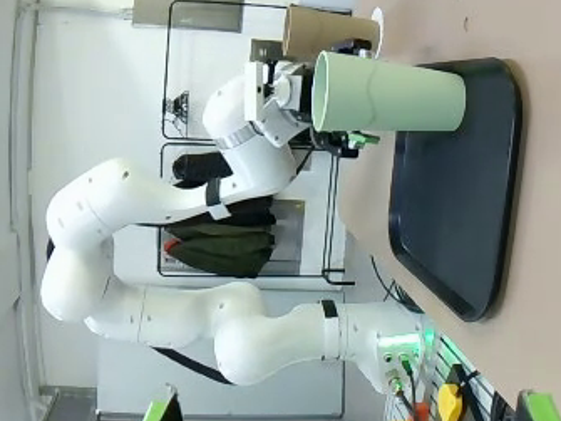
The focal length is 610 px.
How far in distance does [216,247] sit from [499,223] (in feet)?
12.791

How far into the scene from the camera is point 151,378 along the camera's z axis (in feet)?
14.512

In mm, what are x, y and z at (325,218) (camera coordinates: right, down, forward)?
(338, 62, 4560)

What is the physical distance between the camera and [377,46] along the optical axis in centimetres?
98.7

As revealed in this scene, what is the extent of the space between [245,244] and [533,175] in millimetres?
3947

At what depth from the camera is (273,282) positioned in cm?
459.4

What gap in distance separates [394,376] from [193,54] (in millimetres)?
3277

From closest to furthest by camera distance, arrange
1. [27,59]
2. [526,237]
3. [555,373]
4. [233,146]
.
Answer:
1. [555,373]
2. [526,237]
3. [233,146]
4. [27,59]

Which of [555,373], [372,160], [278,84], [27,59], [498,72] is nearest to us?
[555,373]

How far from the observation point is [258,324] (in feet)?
3.456

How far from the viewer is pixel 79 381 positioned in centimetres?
436.7

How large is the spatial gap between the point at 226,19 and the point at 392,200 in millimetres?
3367

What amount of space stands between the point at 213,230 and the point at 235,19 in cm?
148.2

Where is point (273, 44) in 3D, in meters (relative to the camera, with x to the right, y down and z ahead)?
(-0.056, -1.125, 4.033)

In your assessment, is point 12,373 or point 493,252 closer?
point 493,252

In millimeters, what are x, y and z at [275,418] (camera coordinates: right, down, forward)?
(-57, 1633, 4611)

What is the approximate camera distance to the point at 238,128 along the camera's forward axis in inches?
33.64

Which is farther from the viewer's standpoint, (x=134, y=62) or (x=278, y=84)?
(x=134, y=62)

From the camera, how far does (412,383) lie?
104.3 cm

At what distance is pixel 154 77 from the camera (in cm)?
395.4

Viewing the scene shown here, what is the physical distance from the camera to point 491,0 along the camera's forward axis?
571 millimetres

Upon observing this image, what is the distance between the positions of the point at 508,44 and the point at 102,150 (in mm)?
3765

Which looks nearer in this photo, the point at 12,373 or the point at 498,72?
the point at 498,72
